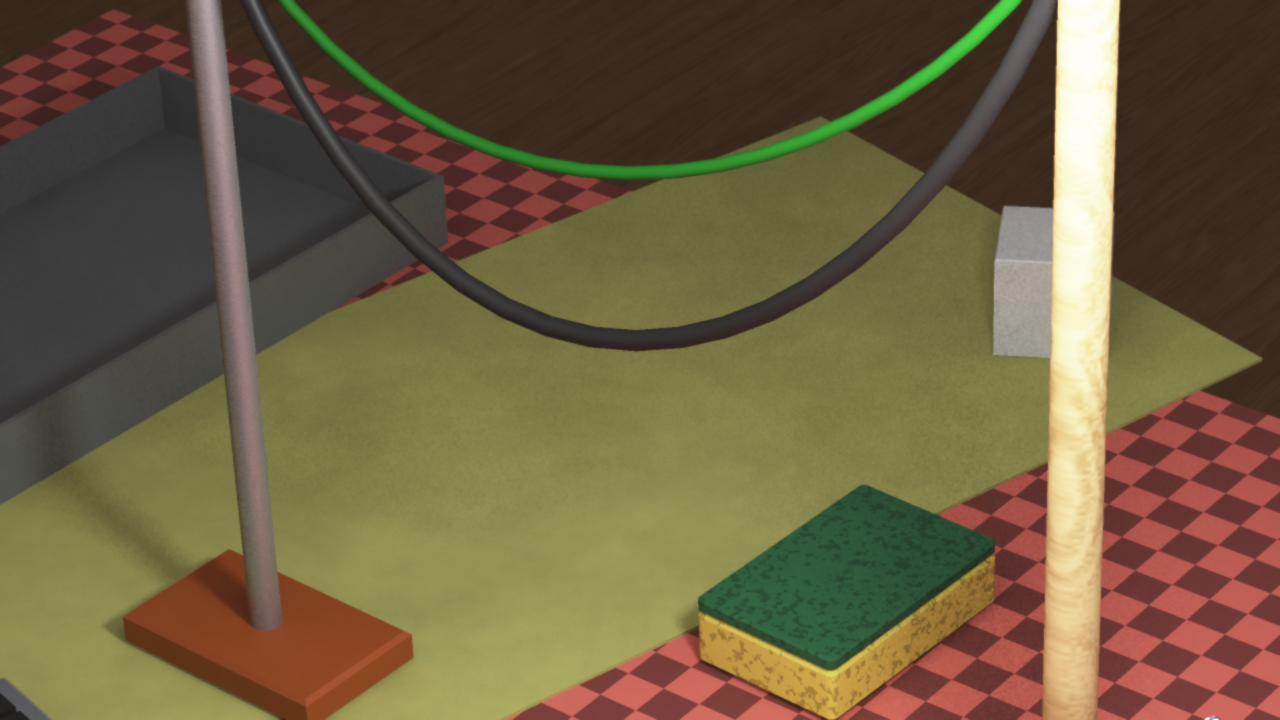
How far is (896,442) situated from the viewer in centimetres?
165.6

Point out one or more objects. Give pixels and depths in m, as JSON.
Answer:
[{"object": "sponge", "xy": [846, 600], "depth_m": 1.506}]

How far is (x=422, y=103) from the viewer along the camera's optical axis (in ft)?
11.217

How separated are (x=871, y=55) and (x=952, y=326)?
175.1 centimetres

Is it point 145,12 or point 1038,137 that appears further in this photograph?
point 145,12

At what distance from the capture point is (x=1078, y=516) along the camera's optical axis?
3.985ft

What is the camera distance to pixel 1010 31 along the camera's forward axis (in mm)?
3498

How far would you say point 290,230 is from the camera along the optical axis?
1824 mm

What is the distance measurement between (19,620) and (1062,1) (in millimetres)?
606

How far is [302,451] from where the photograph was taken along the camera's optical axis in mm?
1666

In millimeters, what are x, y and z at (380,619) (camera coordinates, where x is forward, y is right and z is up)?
(1558, -102, -102)

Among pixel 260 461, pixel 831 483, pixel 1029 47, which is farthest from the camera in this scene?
pixel 831 483

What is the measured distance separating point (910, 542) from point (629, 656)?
11.8cm

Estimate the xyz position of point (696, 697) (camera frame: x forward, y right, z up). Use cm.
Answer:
(150.9, 2.2, -12.9)

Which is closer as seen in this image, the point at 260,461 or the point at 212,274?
the point at 260,461

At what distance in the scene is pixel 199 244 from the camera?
1.816 metres

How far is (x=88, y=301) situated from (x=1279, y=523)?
54.5 centimetres

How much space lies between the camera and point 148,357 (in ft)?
5.516
